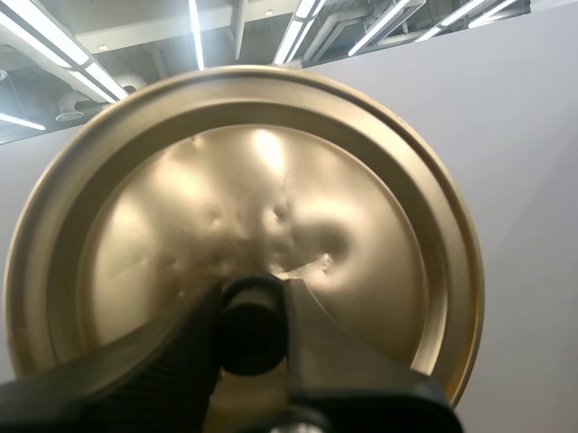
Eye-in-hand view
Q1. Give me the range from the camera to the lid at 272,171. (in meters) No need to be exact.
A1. 0.15

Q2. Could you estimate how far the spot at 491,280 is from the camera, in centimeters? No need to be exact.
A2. 59

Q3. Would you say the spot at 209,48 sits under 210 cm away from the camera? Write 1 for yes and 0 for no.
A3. 0

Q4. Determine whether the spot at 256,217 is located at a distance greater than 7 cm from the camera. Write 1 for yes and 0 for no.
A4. 1

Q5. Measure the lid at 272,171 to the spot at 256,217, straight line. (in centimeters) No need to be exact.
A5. 2

